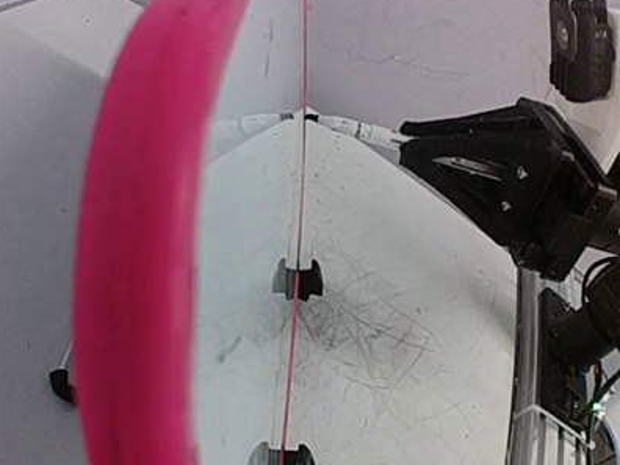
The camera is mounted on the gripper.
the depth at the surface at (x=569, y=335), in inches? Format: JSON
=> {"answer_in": 21.5}
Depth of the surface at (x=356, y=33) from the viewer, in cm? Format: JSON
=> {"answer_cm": 65.6}
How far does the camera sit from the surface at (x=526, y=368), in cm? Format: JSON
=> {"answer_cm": 53.0}
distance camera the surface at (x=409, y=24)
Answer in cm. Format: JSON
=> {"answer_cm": 62.9}
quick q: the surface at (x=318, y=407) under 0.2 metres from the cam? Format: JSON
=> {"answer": false}
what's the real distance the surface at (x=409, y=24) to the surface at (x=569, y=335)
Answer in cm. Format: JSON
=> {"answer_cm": 41.2}
